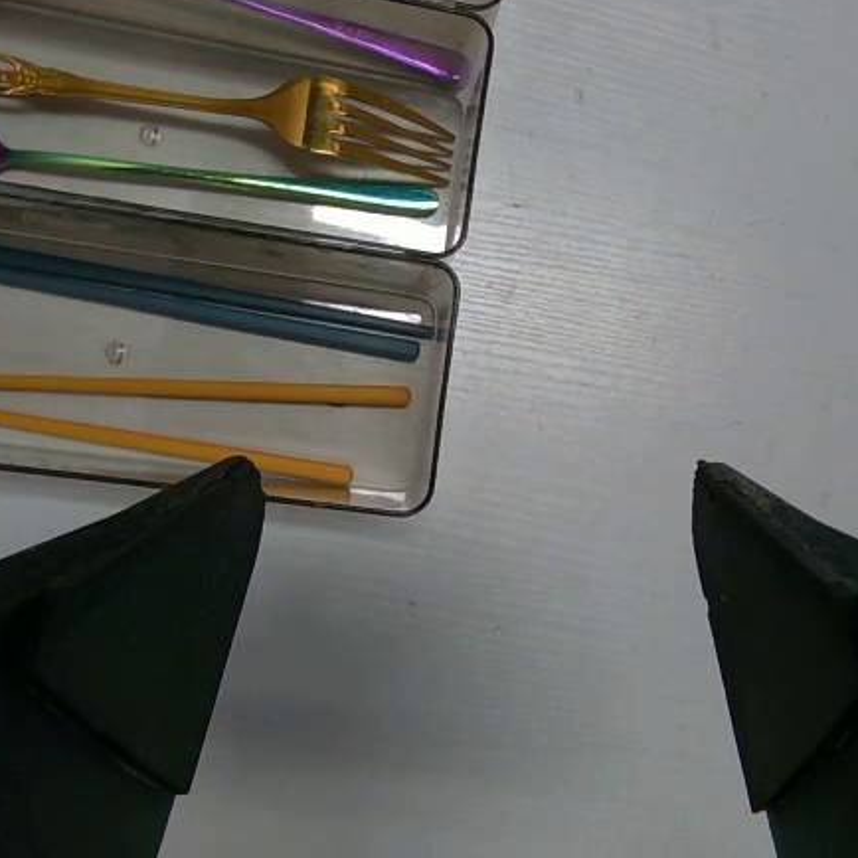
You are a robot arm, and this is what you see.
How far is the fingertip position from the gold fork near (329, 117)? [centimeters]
Looks like 17.6 centimeters.

